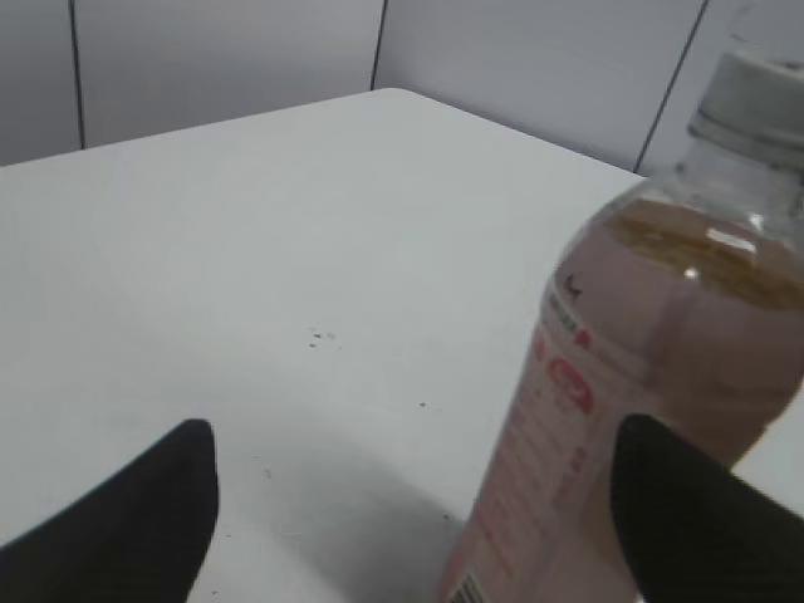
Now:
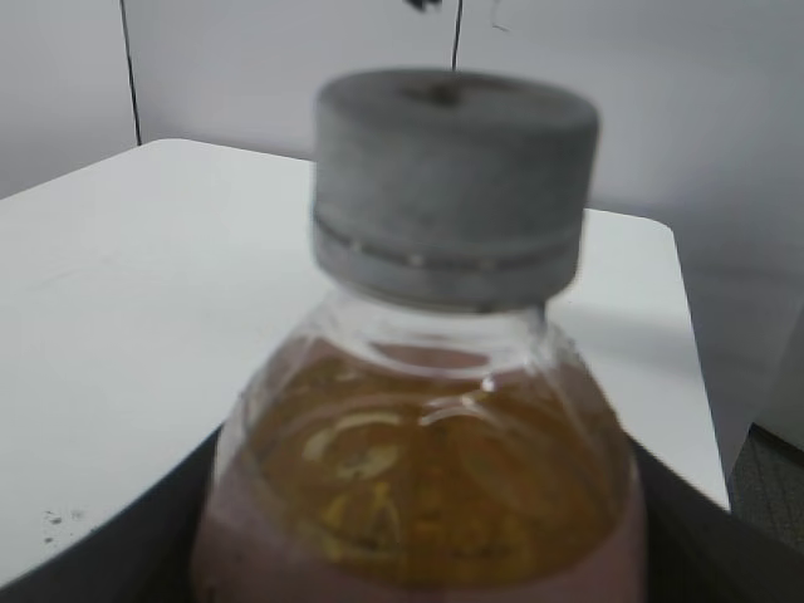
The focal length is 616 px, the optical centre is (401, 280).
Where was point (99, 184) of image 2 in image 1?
[344, 115]
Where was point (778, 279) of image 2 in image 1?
out of view
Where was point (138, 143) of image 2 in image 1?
[370, 89]
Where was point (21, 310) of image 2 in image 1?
[290, 196]
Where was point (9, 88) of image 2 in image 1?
[292, 23]
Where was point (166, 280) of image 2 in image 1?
[393, 200]
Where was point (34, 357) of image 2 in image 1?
[300, 230]
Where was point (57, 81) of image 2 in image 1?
[326, 24]
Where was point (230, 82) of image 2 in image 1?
[464, 49]
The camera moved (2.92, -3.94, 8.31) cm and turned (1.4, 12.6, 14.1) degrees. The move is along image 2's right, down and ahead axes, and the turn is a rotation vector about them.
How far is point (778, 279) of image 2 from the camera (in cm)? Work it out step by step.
Match in image 1: out of view, so can't triangulate
Depth by eye ~ 60.0 cm
